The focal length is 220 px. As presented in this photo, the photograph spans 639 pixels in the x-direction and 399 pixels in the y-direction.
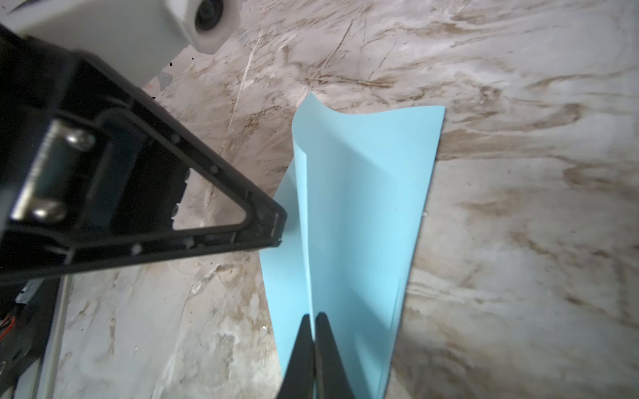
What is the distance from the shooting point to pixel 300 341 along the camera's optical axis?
0.076 meters

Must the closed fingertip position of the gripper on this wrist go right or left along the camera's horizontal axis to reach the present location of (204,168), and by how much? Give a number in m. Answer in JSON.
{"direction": "left", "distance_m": 0.040}

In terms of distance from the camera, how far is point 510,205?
0.321 ft

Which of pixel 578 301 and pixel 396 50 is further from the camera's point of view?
pixel 396 50

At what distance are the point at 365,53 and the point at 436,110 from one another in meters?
0.099

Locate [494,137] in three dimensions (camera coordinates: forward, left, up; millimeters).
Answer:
(114, -91, 29)

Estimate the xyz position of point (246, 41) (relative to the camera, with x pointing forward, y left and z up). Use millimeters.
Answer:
(356, 110, 232)

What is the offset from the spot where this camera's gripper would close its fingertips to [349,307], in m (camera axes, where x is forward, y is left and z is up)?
(0.009, -0.017, 0.003)

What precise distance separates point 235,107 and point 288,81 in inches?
2.86

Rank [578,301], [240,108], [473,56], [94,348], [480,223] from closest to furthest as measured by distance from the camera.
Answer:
[578,301] < [480,223] < [473,56] < [94,348] < [240,108]

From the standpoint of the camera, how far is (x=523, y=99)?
0.386ft

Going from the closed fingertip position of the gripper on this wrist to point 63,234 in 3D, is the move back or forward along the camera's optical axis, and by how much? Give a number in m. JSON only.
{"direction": "back", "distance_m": 0.030}

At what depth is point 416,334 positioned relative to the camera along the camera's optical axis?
0.298ft

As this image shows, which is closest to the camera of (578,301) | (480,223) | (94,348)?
(578,301)

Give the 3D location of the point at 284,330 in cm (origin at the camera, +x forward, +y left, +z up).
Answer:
(11.3, 1.6, -6.3)

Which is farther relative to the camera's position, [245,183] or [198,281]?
[198,281]

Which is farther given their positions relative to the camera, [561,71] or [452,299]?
[561,71]

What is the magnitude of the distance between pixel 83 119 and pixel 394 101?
15.8cm

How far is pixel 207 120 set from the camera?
0.278 meters

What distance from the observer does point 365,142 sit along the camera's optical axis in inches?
5.60

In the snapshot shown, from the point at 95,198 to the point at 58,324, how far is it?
0.798 feet

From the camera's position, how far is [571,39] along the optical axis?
122 millimetres

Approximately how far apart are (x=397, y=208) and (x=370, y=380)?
72 mm

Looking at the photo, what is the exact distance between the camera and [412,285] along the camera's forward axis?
0.327ft

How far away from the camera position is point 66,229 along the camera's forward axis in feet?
0.218

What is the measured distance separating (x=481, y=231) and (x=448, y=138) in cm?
5.3

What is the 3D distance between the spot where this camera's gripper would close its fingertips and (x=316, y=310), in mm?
7
